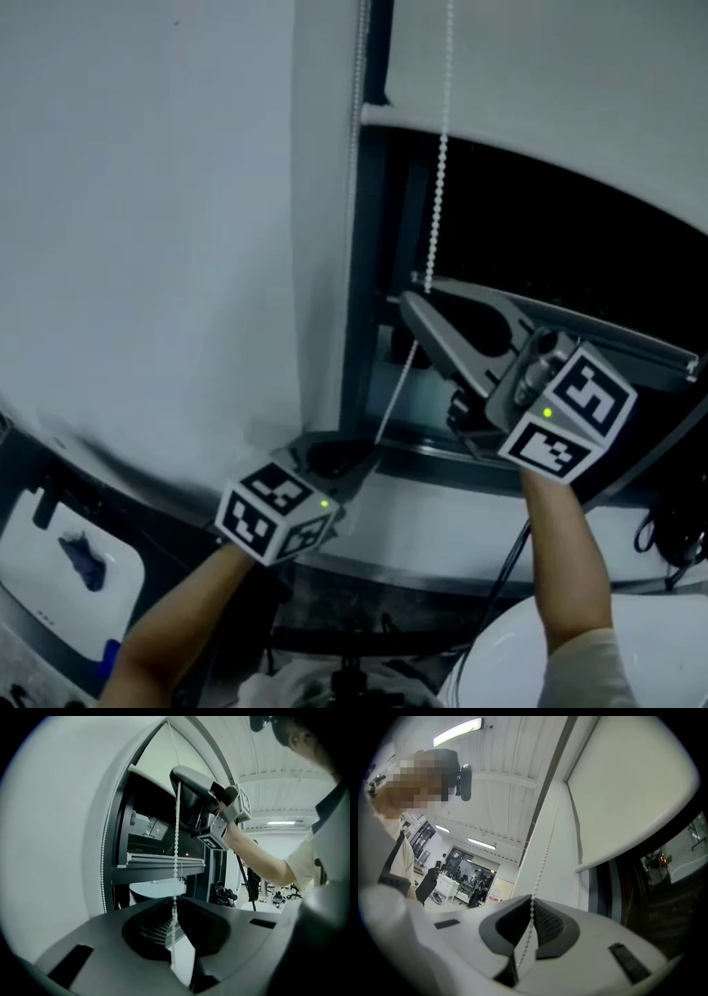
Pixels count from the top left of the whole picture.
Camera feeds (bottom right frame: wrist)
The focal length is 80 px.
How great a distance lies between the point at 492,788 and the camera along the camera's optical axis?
3.995 ft

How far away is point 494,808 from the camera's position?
163.8 cm

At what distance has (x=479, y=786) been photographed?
1.19 metres

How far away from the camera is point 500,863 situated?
12.383 ft

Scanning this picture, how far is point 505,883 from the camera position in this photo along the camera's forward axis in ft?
10.72

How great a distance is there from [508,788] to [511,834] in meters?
1.27

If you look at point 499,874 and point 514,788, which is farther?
point 499,874

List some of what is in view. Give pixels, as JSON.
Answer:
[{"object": "chain", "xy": [543, 861]}, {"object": "blind", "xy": [631, 782]}]

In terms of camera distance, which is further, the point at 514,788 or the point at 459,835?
the point at 459,835

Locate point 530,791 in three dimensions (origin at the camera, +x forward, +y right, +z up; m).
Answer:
(1.200, -0.054, 1.061)

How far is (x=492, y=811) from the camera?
67.46 inches

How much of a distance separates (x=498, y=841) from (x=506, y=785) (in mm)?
1630

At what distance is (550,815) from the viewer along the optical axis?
322 millimetres

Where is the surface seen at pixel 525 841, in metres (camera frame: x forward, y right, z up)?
(2.164, -0.230, 0.346)

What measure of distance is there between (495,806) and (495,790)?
0.39 meters

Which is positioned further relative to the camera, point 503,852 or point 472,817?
point 503,852

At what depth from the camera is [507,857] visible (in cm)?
372.7

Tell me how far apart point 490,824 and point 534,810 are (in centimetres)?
147.5
